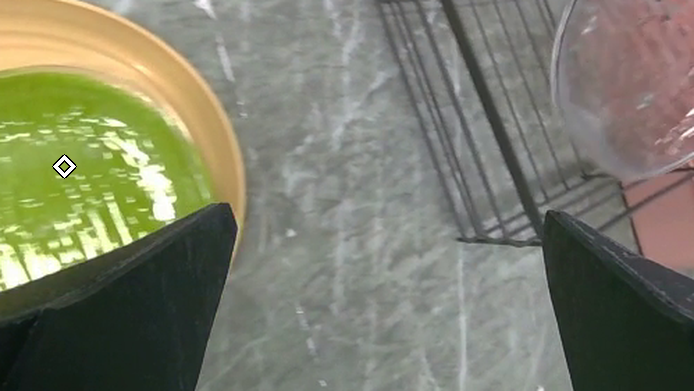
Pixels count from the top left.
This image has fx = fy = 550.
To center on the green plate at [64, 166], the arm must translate left.
